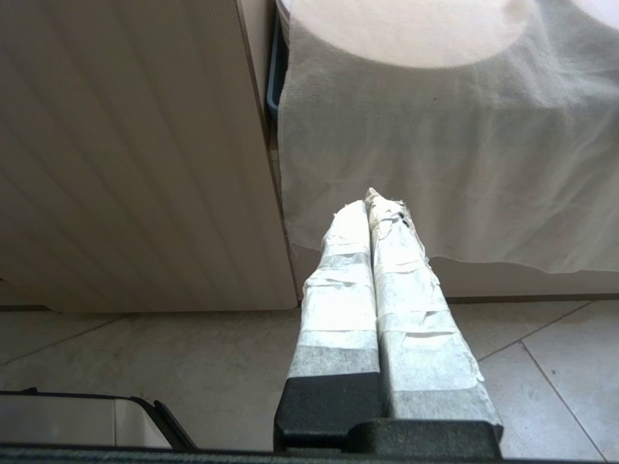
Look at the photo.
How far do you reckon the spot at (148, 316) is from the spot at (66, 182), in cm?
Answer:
38.8 cm.
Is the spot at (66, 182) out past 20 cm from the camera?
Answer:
Yes.
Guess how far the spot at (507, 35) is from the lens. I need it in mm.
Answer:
351 mm.
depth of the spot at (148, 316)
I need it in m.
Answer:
0.743 m.
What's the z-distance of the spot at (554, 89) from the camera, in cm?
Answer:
34.7 cm.
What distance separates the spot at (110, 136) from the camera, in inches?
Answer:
14.1 in.
